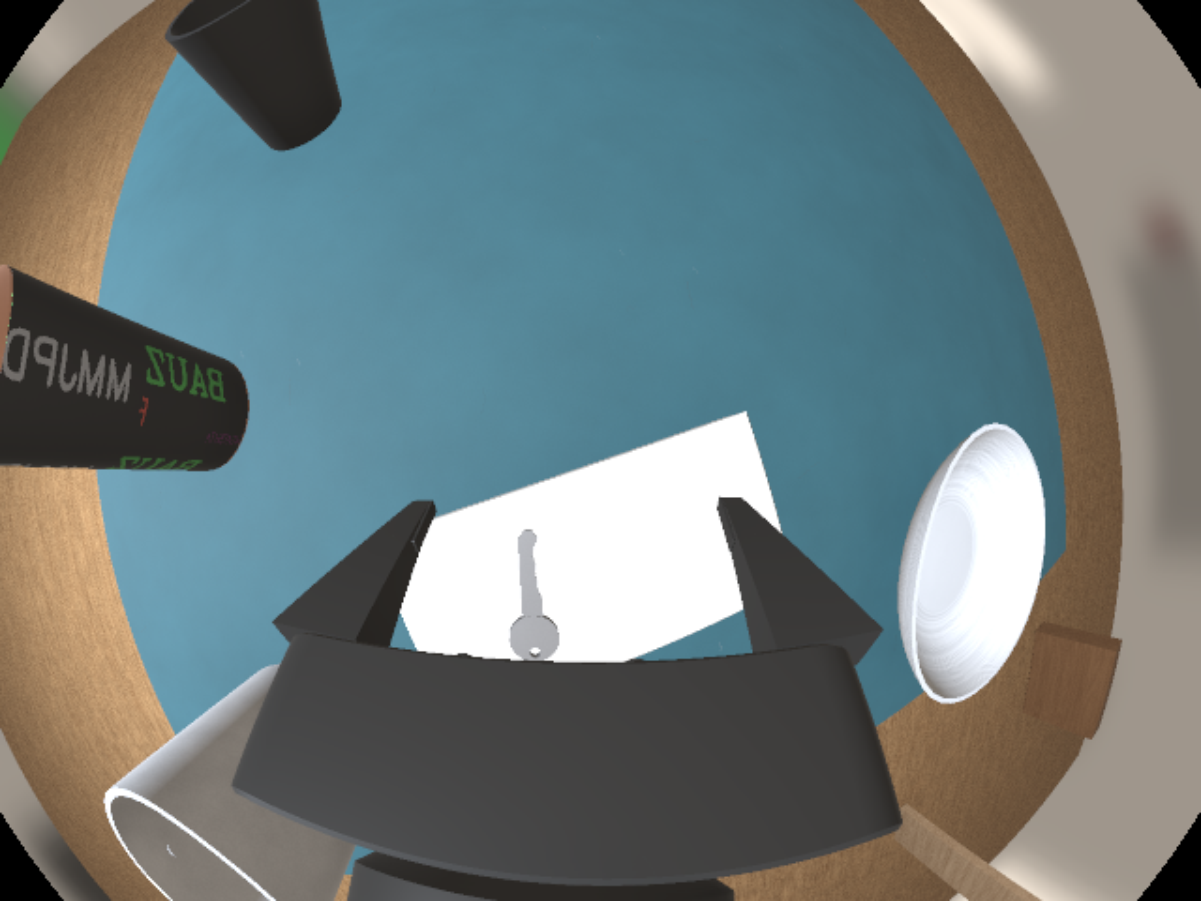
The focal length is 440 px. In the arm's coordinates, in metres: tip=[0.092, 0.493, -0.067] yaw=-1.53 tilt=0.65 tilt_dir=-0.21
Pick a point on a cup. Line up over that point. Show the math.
Cup: pixel (286, 96)
Where the gripper would land, going straight down: (569, 503)
Error right in the picture ≈ -0.140 m
Error up in the picture ≈ 0.190 m
Picture right, in the arm's axes = (cos(yaw), sin(yaw)) = (cos(-1.53), sin(-1.53)) = (0.041, -0.999)
Picture up, in the arm's axes = (-sin(yaw), cos(yaw)) = (0.999, 0.041)
Move = error right × picture right + error up × picture up = -0.140 × (0.041, -0.999) + 0.190 × (0.999, 0.041) = (0.184, 0.148) m
New position = tip + move = (0.092, 0.493) + (0.184, 0.148) = (0.276, 0.641) m
Length of the move = √(0.184² + 0.148²) = 0.236 m
Already lined up (within 0.02 m)? 0.236 ≥ 0.02, so no
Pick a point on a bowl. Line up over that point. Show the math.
Bowl: pixel (971, 564)
Where the gripper would land, going straight down: (569, 503)
Error right in the picture ≈ 0.264 m
Error up in the picture ≈ -0.060 m
Picture right, in the arm's axes = (cos(yaw), sin(yaw)) = (cos(-1.53), sin(-1.53)) = (0.041, -0.999)
Picture up, in the arm's axes = (-sin(yaw), cos(yaw)) = (0.999, 0.041)
Move = error right × picture right + error up × picture up = 0.264 × (0.041, -0.999) + (-0.060) × (0.999, 0.041) = (-0.049, -0.266) m
New position = tip + move = (0.092, 0.493) + (-0.049, -0.266) = (0.043, 0.227) m
Length of the move = √((-0.049)² + (-0.266)²) = 0.270 m
Already lined up (within 0.02 m)? 0.270 ≥ 0.02, so no
